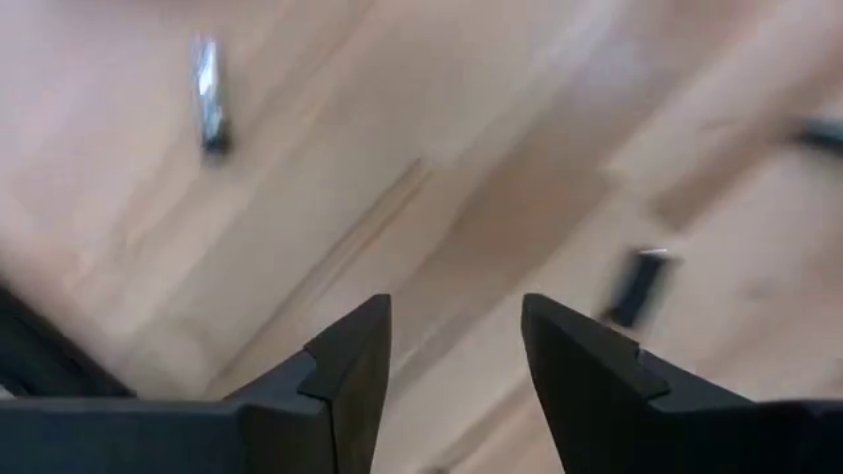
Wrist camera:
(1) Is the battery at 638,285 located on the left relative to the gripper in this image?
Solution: No
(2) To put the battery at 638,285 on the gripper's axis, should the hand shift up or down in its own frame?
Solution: Down
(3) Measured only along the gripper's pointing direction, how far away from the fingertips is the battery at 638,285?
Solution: Approx. 6.4 cm
